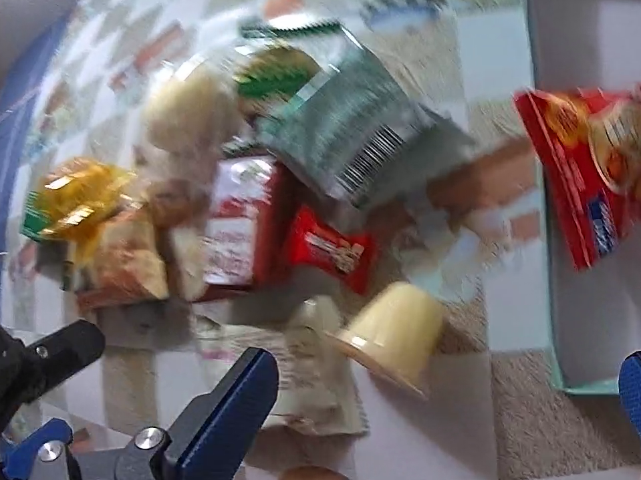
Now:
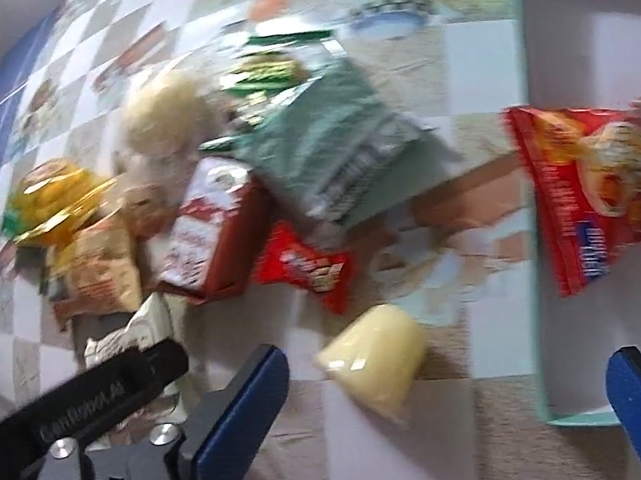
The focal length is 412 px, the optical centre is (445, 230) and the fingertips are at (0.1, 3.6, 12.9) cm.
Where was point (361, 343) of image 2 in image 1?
[380, 321]
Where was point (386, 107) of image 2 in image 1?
[402, 95]
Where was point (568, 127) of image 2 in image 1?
[576, 109]
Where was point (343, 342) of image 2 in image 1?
[364, 320]
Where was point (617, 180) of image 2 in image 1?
[625, 159]
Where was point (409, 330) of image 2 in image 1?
[426, 307]
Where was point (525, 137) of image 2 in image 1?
[535, 121]
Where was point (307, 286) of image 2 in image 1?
[330, 266]
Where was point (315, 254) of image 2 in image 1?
[337, 236]
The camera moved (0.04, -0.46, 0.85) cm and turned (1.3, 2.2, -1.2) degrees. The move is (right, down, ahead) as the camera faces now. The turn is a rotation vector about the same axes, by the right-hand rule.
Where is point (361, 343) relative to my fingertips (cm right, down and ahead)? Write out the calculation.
Same point in image 1: (380, 321)
Lens distortion: too large to triangulate
Depth ~ 14.5 cm
Right of the camera ~ -3.1 cm
Down from the camera ~ 4.2 cm
Offset = (right, down, depth) - fingertips = (-3.1, 4.2, 14.5) - (0.1, 3.6, 12.9) = (-3.2, 0.6, 1.6) cm
Would the fingertips close on that exact spot? maybe
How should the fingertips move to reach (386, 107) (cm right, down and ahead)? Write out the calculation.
Same point in image 1: (402, 95)
Lens distortion: small
Corrected for the turn = (402, 95) rotated by (-1.3, -2.2, 1.2) degrees = (389, 104)
Shift in x = 389 - 386 = 3 px, too small to triangulate
Depth ~ 17.2 cm
Right of the camera ~ -2.6 cm
Down from the camera ~ -5.4 cm
Offset = (right, down, depth) - fingertips = (-2.6, -5.4, 17.2) - (0.1, 3.6, 12.9) = (-2.7, -9.0, 4.3) cm
Would the fingertips close on that exact spot? no
